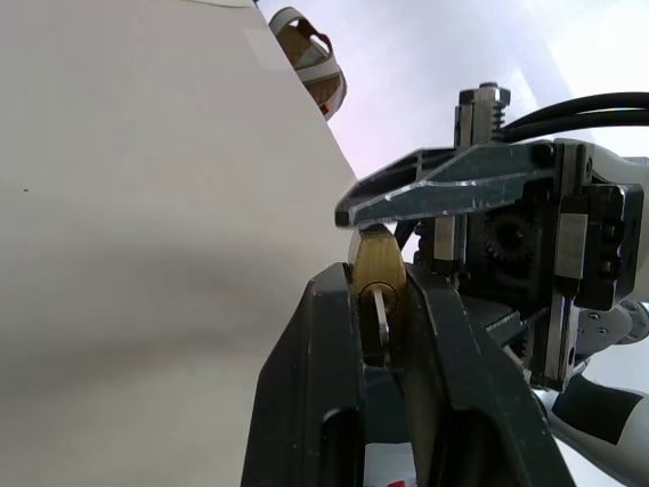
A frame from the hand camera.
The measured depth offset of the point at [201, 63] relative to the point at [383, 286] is 12.8 inches.
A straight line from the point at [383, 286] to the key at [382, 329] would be 0.3 inches long.
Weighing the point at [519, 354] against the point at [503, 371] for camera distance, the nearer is the point at [503, 371].
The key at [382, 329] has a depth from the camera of 3.3 inches.
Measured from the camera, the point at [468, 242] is 5.6 inches away.
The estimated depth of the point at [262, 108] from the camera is 19.3 inches.
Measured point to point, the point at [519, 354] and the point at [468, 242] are 1.5 inches apart.
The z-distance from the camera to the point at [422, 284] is 3.3 inches.
